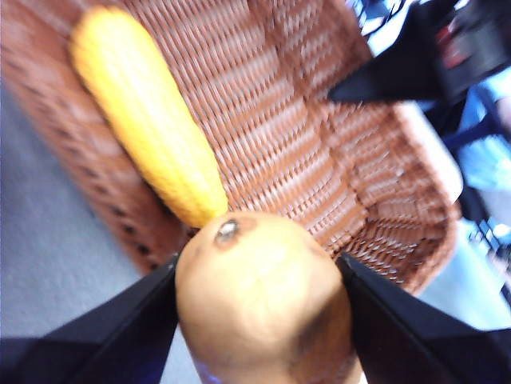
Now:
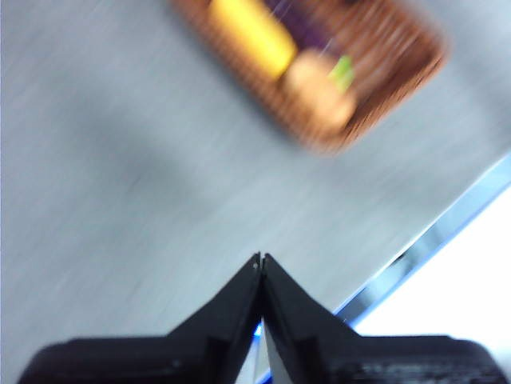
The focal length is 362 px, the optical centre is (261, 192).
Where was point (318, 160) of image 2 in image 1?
hidden
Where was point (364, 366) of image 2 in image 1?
on the gripper
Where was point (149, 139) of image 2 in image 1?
out of view
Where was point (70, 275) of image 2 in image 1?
out of view
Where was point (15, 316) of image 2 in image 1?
out of view
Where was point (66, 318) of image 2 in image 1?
out of view
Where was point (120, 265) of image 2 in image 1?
out of view
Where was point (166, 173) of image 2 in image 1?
out of view
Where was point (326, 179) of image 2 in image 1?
hidden
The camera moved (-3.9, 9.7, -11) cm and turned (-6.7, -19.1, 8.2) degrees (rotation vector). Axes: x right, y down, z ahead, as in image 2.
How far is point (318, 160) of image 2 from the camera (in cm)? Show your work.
In image 1: hidden, so can't triangulate
Depth ≈ 47.4 cm
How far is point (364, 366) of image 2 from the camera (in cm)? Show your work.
In image 1: it moves with the camera, so can't triangulate
Depth ≈ 5.2 cm
